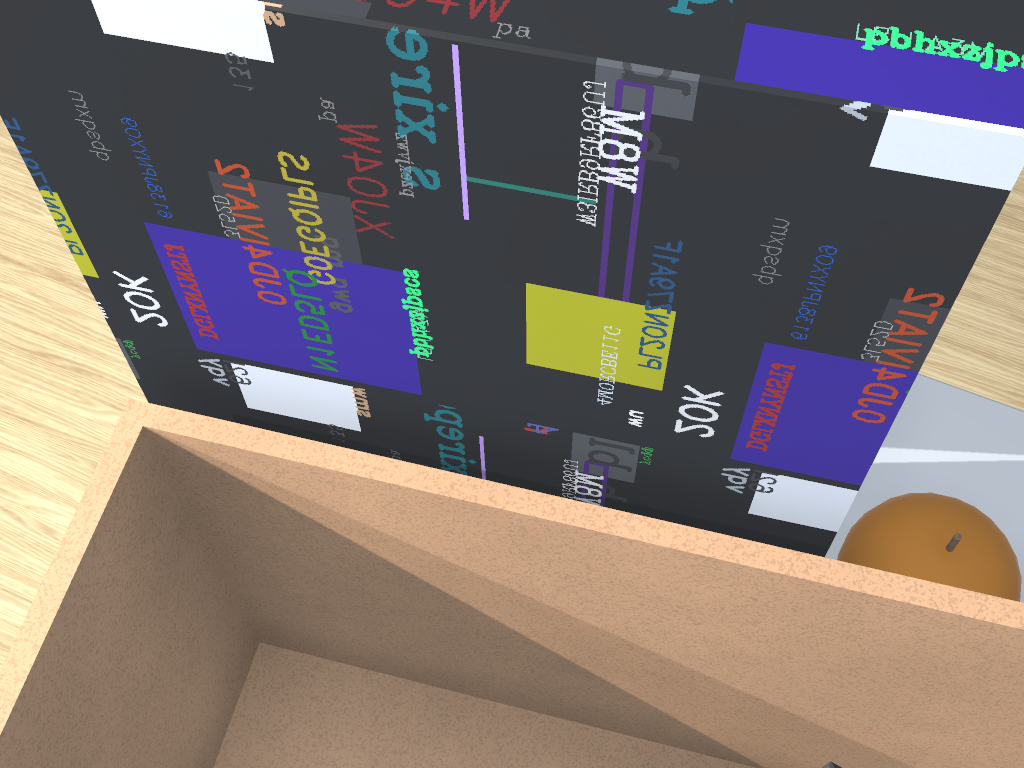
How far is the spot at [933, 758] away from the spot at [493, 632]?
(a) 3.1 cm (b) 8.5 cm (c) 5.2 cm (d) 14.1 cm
d
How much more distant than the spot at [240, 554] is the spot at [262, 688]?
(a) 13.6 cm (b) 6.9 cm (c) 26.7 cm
b
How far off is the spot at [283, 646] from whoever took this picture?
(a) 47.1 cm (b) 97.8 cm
a
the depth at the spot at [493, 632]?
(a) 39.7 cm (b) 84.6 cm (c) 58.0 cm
a
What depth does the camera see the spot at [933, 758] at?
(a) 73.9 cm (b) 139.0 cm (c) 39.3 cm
c
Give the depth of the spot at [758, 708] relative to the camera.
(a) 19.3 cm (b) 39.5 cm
b
